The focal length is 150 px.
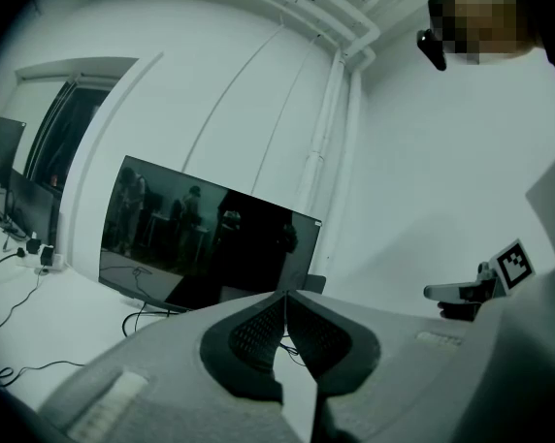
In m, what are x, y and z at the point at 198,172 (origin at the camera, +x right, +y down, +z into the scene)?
(-0.330, -0.204, 0.557)

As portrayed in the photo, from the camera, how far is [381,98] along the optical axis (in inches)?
33.13

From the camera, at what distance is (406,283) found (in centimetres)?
50.0

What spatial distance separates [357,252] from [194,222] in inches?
32.81

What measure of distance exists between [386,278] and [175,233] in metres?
0.88

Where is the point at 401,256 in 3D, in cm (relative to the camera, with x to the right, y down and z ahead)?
(59.1, 17.3, 56.0)

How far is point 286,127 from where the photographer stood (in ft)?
2.27

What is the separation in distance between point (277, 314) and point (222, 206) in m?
0.33

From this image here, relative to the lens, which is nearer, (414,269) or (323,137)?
(414,269)

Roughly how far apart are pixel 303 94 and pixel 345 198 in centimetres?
69.6

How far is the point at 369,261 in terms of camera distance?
706 millimetres

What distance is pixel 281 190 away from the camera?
0.69 metres

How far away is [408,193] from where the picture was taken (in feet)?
1.95

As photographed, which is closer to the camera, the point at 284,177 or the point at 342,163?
the point at 284,177

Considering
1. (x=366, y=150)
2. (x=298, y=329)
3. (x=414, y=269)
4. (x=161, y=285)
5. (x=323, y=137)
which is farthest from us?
(x=366, y=150)

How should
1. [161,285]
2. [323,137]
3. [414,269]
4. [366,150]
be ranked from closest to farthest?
[161,285], [414,269], [323,137], [366,150]

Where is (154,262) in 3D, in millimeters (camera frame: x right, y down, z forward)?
(-323, 107, 320)

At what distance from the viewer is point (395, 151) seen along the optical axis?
2.294 ft

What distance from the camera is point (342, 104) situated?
2.680 ft

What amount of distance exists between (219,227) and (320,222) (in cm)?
31.1

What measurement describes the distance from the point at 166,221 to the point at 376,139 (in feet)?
4.20

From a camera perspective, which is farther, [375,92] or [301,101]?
[375,92]

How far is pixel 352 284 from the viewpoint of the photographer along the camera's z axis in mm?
749
